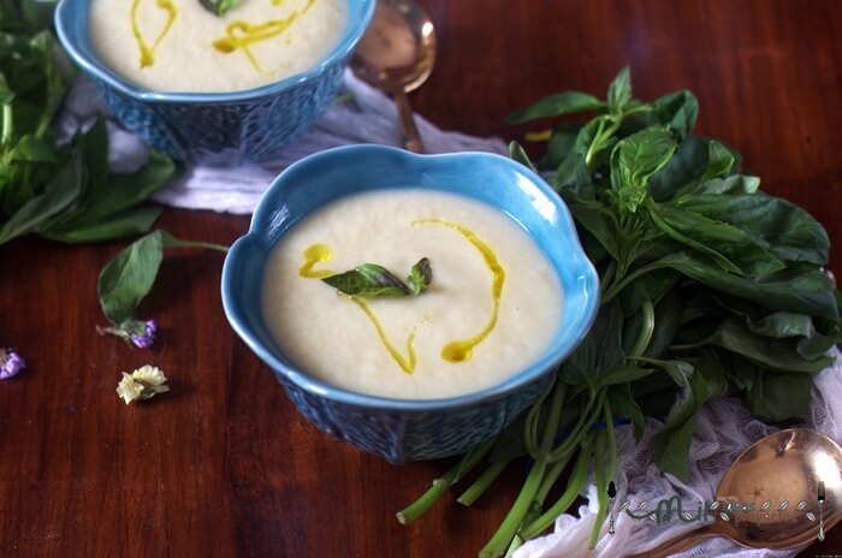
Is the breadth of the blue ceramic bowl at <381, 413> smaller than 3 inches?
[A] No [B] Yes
A
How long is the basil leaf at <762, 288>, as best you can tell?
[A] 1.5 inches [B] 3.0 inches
B
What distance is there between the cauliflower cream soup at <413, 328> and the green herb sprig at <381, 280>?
0.9 inches
